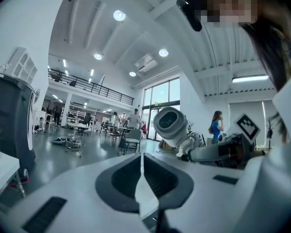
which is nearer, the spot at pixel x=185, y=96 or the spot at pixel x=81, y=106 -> Between the spot at pixel x=185, y=96 and the spot at pixel x=81, y=106, the lens is nearest to the spot at pixel x=185, y=96.
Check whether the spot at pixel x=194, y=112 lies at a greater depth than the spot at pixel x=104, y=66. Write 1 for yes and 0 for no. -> 0
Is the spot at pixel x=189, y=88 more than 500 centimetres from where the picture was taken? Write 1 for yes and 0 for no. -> 0
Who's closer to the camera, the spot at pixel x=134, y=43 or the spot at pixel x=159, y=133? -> In the depth comparison of the spot at pixel x=134, y=43 and the spot at pixel x=159, y=133, the closer one is the spot at pixel x=159, y=133.
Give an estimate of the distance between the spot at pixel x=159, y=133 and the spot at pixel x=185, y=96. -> A string stretched from the spot at pixel x=159, y=133 to the spot at pixel x=185, y=96 would measure 439 centimetres.
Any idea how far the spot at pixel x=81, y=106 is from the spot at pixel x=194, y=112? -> The estimated distance from the spot at pixel x=194, y=112 to the spot at pixel x=81, y=106 is 824 centimetres.
